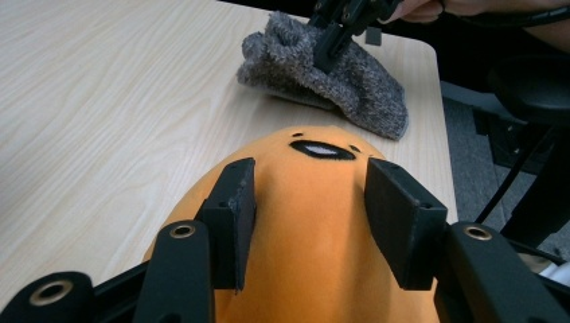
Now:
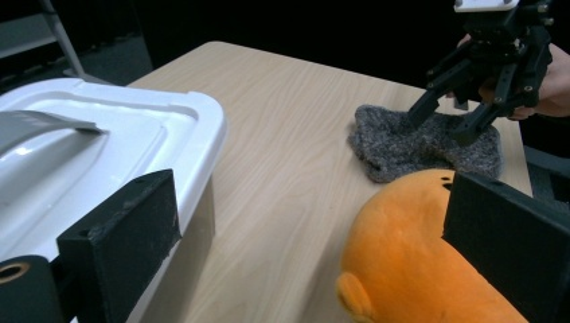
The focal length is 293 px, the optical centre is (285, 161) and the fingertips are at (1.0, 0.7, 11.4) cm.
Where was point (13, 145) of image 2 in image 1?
out of view
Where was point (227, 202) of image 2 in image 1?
[20, 213]
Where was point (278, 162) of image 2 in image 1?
[118, 137]
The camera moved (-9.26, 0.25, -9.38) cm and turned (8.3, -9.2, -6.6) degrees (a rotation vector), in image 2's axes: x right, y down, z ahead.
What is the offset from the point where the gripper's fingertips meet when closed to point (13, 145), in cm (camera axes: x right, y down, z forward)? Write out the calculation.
Match in image 1: out of view, so can't triangulate
Estimated depth ≈ 13.9 cm
Right of the camera = (x − centre x) × depth / focal length = (13 − 285) × 13.9 / 293 = -12.9 cm
Down from the camera = (y − centre y) × depth / focal length = (145 − 161) × 13.9 / 293 = -0.8 cm
Offset = (right, down, depth) − fingertips = (-12.9, -0.8, 13.9) − (1.0, 0.7, 11.4) = (-13.9, -1.5, 2.5) cm
Between the fingers? no
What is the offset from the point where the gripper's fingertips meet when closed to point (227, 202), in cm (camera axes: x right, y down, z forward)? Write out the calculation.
Match in image 1: (20, 213)
Lens distortion: small
Corrected for the turn = (20, 213) rotated by (-8.3, 9.2, 6.6) degrees = (84, 223)
Parallax in x = 84 − 227 = -143 px
Pixels from centre = 84 − 285 = -201 px
Depth = (focal length × move right − pixels from centre × move ahead) / parallax = (293 × (-9.26) − (-201) × (-9.38)) / (-143) = (-2713.18 − 1885.38) / (-143) = -4598.56 / (-143) = 32.2 cm
Right of the camera = (x − centre x) × depth / focal length = (227 − 285) × 32.2 / 293 = -6.4 cm
Down from the camera = (y − centre y) × depth / focal length = (202 − 161) × 32.2 / 293 = 4.5 cm
Offset = (right, down, depth) − fingertips = (-6.4, 4.5, 32.2) − (1.0, 0.7, 11.4) = (-7.4, 3.8, 20.8) cm
Between the fingers? no
